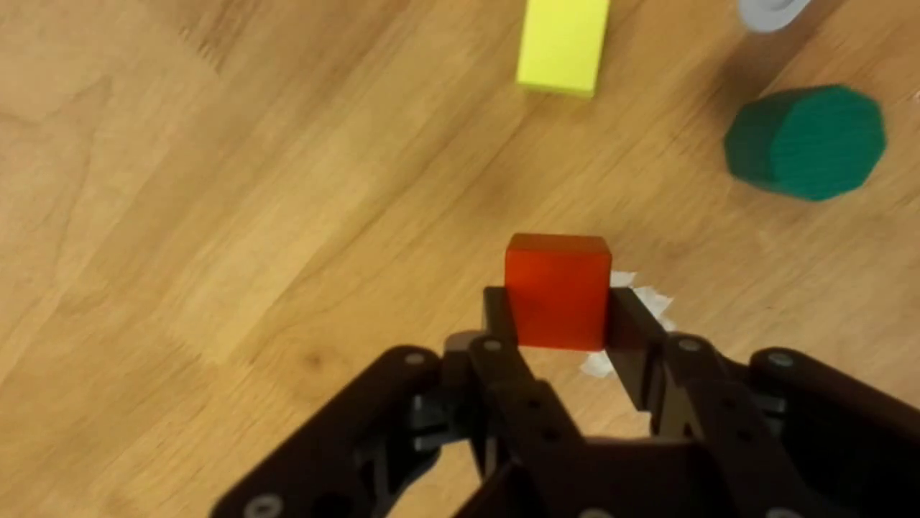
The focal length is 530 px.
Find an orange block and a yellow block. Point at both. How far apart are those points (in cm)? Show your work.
Orange block: at (557, 265), depth ~ 16.8 cm
Yellow block: at (563, 22), depth ~ 18.3 cm
Difference across the image ~ 8.4 cm
Depth difference = 18.3 - 16.8 = 1.5 cm
Straight-line distance = sqrt(difference across the image**2 + depth difference**2) = sqrt(8.4**2 + 1.5**2) = 8.5 cm
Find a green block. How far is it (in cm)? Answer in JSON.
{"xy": [806, 134], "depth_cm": 18.1}
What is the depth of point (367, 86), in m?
0.220
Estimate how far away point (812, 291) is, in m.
0.233
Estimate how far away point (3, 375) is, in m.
0.261
